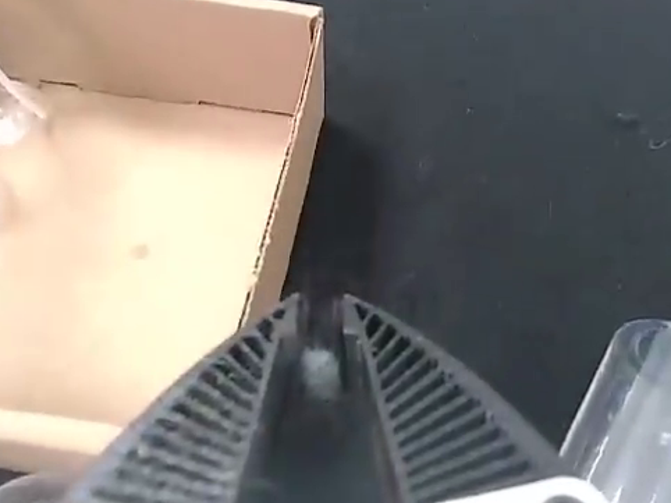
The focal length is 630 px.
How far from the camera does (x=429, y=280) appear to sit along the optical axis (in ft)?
0.72

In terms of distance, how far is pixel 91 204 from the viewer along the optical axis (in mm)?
237

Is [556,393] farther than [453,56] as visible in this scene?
No

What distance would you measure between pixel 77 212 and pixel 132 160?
0.03 m

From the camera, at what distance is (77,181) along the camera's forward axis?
24.2 cm

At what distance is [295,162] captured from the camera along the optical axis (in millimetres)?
200

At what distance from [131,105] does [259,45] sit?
0.07 m

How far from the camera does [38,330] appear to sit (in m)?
0.21

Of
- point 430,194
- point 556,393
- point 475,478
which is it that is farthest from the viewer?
point 430,194

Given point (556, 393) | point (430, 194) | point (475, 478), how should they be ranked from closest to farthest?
point (475, 478) → point (556, 393) → point (430, 194)

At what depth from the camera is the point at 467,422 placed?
9.5 cm

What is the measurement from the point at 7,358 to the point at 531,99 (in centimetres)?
21.7

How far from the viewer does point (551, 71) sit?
268 mm

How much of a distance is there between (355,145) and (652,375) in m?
0.14

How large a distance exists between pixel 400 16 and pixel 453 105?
59 millimetres

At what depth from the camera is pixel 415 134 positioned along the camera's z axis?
252 mm

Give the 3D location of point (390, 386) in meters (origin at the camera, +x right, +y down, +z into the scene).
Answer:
(0.009, 0.022, 0.104)

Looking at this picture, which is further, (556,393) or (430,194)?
(430,194)

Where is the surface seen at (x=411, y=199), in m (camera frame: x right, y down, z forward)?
(0.029, -0.019, 0.236)

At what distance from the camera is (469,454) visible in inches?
3.52

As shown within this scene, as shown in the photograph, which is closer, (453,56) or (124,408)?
(124,408)

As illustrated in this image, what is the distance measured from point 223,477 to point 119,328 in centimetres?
13.5

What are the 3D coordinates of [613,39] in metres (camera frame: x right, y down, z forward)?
(0.126, -0.096, 0.278)
